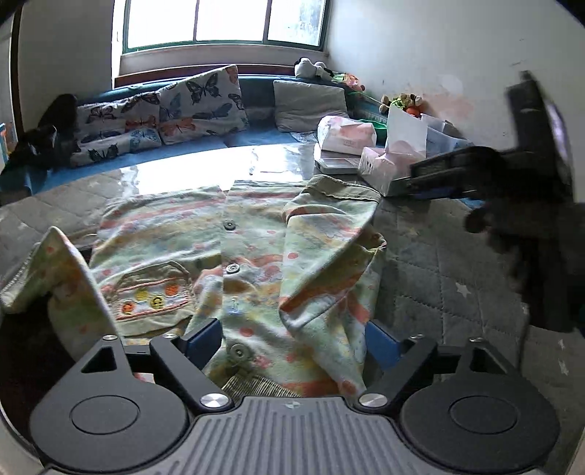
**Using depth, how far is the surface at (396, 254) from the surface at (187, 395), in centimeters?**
~27.7 centimeters.

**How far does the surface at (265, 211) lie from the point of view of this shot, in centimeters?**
~32.3 centimeters.

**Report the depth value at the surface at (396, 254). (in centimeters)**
~29.6 centimeters.

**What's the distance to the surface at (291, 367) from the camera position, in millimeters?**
~173 millimeters.

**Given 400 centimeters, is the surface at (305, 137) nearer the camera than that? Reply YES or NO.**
YES.

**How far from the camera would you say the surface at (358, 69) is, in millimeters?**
~2030 millimeters.

